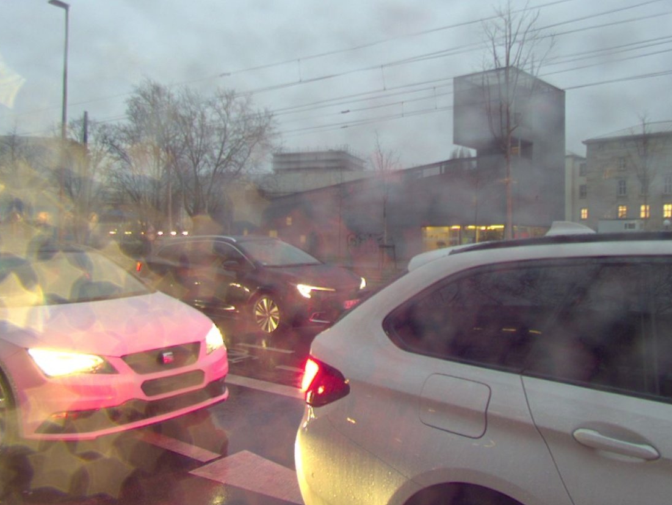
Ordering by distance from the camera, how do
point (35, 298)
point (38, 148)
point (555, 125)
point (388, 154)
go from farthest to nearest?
point (38, 148)
point (555, 125)
point (388, 154)
point (35, 298)

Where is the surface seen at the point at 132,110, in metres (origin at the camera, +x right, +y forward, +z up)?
(-21.71, 64.30, 14.71)

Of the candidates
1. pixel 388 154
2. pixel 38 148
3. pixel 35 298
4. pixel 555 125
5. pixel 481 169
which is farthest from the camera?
pixel 38 148

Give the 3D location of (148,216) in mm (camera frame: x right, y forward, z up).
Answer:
(-18774, 60911, 3536)

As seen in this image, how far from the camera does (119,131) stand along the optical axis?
6246 centimetres

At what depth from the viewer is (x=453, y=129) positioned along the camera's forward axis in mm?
45077

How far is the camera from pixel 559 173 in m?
48.2

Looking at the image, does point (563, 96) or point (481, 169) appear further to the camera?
point (563, 96)

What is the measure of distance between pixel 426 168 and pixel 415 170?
1.06 metres

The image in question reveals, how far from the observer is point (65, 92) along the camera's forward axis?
19417 mm

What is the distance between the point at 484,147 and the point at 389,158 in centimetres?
2361

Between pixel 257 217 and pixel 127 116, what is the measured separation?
720 inches

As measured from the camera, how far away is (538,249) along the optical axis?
82.1 inches

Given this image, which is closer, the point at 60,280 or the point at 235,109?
the point at 60,280

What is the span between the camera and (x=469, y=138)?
44.2 m

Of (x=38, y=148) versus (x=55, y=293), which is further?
(x=38, y=148)

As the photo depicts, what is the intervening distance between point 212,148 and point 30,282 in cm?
6812

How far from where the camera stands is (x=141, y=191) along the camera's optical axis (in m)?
73.3

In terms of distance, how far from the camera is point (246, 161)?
7692cm

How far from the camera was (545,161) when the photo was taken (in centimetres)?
4635

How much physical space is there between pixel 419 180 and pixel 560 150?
38.1ft

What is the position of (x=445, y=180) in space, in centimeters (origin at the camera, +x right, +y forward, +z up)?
(826, 4568, 532)

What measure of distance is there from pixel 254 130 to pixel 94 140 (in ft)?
63.4
